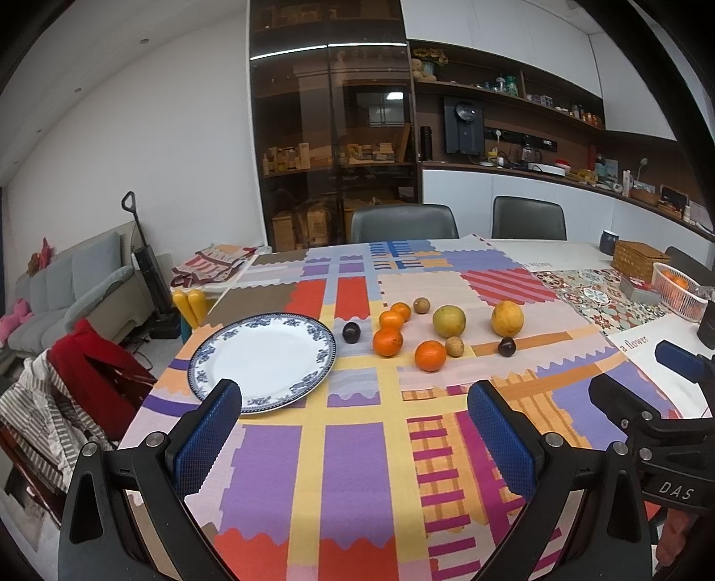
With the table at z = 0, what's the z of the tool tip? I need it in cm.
15.3 centimetres.

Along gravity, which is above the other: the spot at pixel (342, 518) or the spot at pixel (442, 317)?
The spot at pixel (442, 317).

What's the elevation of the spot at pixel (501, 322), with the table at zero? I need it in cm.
3.0 centimetres.

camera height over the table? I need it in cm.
24.6 centimetres.

